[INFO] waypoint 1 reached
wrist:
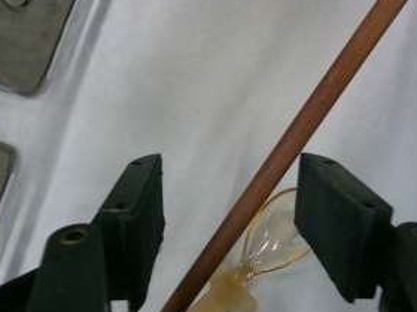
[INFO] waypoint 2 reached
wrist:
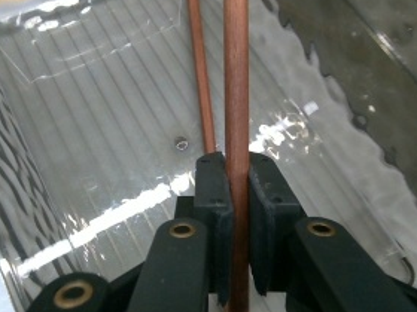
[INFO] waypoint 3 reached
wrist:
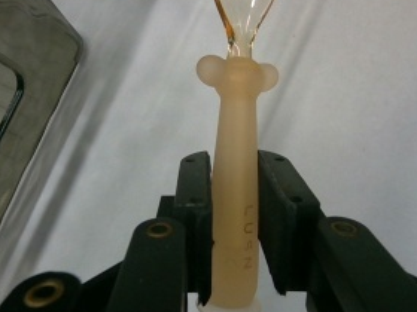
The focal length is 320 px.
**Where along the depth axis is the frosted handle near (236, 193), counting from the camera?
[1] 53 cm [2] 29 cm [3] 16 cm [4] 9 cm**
[4] 9 cm

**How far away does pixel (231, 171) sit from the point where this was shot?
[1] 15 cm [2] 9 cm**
[2] 9 cm

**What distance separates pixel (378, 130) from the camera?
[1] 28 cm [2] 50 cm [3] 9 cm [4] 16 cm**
[4] 16 cm

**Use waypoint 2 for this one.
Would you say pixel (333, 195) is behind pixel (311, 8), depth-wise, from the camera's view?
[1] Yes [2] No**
[1] Yes

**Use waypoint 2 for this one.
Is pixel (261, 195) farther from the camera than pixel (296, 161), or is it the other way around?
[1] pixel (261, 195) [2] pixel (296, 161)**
[2] pixel (296, 161)

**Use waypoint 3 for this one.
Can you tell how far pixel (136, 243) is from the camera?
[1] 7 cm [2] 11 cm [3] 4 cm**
[1] 7 cm

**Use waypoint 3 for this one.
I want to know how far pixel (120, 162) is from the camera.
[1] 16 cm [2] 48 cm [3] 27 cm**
[1] 16 cm

